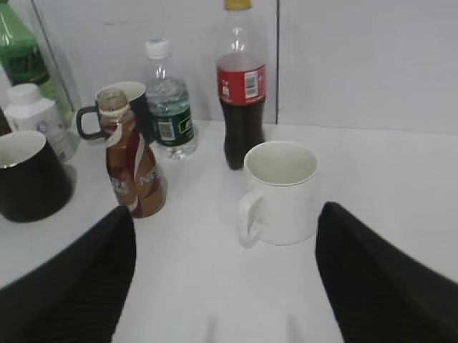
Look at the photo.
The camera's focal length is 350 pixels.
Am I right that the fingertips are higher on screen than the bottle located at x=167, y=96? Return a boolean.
False.
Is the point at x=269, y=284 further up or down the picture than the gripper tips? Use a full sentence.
The point at x=269, y=284 is further down in the picture.
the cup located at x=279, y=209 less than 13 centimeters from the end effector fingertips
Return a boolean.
false
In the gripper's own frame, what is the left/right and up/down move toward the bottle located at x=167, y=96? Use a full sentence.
In the gripper frame, pointing the fingers straight at the bottle located at x=167, y=96 calls for a shift of 7.3 centimeters to the left and 4.6 centimeters down.
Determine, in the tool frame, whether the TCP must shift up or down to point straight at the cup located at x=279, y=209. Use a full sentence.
In the gripper's frame, pointing straight at the cup located at x=279, y=209 requires the gripper to move down.
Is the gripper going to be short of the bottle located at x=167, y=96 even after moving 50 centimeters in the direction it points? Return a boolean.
false
